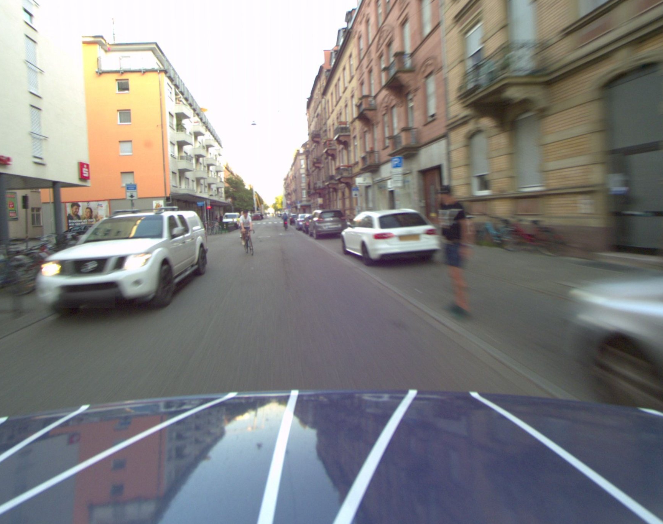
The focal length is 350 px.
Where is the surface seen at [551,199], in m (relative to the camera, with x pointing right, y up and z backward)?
(5.36, 1.60, -9.12)

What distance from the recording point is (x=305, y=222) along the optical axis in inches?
989

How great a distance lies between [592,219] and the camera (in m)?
8.22

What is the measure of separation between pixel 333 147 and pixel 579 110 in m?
31.2

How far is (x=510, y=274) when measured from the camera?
8010 millimetres

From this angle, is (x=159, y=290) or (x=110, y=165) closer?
(x=159, y=290)

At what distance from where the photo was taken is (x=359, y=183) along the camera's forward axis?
77.0ft

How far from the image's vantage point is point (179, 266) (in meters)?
7.05

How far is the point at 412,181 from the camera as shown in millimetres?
17230

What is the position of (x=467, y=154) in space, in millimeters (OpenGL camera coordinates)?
(4705, 3846, -12504)

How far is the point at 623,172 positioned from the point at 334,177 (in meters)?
29.5

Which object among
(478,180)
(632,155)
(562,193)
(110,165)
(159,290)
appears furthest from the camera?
(110,165)

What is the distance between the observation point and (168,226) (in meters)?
7.02

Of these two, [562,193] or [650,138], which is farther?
[562,193]

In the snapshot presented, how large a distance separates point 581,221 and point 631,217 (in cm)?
101

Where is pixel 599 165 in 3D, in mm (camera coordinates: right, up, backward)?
(5576, 2076, -7782)

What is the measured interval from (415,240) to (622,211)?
4176mm

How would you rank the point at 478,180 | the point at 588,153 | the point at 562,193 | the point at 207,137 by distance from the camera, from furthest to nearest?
the point at 207,137, the point at 478,180, the point at 562,193, the point at 588,153

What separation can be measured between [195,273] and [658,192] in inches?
409

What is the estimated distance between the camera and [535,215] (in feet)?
32.4

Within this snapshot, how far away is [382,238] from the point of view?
27.9ft

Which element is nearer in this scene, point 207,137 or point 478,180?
point 478,180

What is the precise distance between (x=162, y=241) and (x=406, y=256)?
5.34 metres
